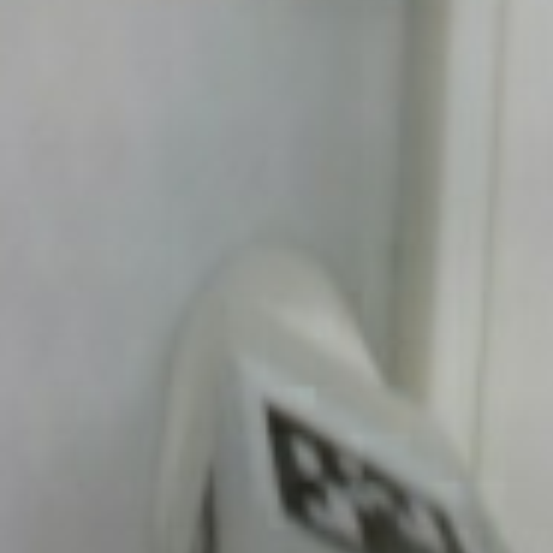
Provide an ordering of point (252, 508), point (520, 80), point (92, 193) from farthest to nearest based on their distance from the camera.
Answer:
point (92, 193) → point (520, 80) → point (252, 508)

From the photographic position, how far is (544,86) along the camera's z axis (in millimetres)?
120

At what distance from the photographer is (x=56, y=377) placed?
14.6cm

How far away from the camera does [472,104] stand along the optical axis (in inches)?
4.69

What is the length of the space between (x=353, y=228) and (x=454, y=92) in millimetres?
31

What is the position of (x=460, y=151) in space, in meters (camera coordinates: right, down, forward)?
(0.024, -0.009, 0.120)

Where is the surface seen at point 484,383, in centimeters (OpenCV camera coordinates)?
(2.8, 0.8, 12.4)

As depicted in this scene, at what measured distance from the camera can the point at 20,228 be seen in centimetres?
14.3

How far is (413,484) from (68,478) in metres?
0.064

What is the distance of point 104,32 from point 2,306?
28mm

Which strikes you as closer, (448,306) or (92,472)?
(448,306)

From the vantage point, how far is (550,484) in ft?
0.413

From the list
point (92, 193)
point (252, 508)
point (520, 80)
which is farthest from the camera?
point (92, 193)

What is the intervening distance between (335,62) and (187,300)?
0.031 metres

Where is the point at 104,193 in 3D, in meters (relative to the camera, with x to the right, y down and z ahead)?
(-0.026, -0.007, 0.144)

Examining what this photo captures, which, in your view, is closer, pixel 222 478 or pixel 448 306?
pixel 222 478

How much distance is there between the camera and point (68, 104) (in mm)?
142

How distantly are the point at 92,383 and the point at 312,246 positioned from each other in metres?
0.036

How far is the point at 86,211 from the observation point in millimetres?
144

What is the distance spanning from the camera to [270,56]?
14.3 centimetres

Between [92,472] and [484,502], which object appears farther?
[92,472]

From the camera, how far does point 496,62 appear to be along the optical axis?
119 millimetres

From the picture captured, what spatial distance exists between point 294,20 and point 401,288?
2.8 centimetres
